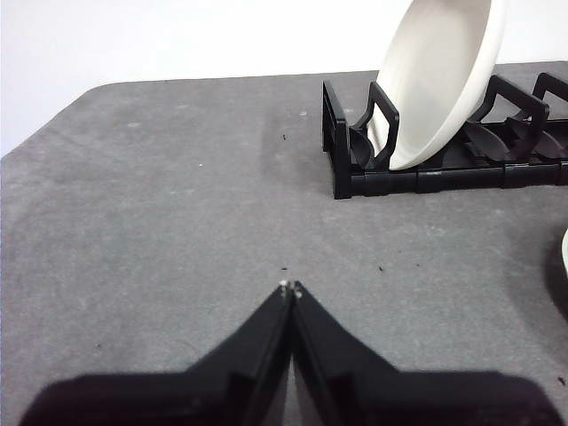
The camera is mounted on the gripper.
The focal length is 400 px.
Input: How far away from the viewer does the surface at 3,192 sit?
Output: 422 millimetres.
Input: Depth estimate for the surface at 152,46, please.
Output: 695 millimetres.
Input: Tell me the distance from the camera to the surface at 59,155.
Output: 487 millimetres.
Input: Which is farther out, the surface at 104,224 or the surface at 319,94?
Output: The surface at 319,94.
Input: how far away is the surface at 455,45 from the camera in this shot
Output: 365 millimetres.
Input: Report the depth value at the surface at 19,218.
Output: 380 millimetres.
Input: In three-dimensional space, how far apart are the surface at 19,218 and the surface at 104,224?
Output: 88 millimetres.
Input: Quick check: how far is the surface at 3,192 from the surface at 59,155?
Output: 83 millimetres.
